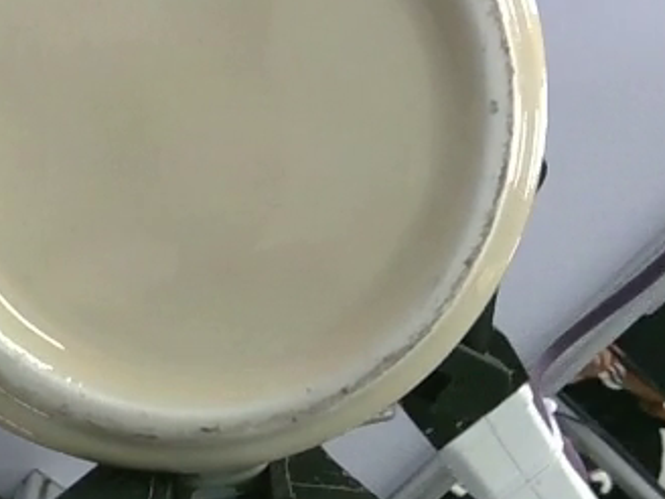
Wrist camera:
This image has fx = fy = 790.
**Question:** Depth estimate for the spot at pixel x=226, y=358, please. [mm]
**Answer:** 91 mm, roughly.

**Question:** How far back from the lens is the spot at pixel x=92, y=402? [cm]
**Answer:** That's 8.7 cm.

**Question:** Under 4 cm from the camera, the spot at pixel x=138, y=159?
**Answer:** no

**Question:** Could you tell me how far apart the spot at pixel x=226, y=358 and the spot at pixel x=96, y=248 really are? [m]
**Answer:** Around 0.020 m, point to point.

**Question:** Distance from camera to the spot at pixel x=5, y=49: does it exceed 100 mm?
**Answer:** no

